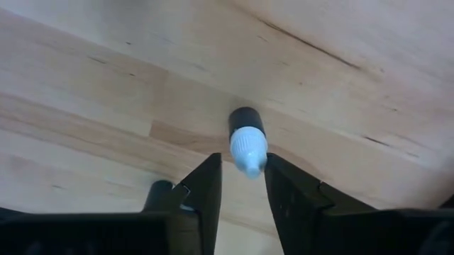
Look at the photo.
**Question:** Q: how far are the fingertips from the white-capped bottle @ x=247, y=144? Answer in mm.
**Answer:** 13

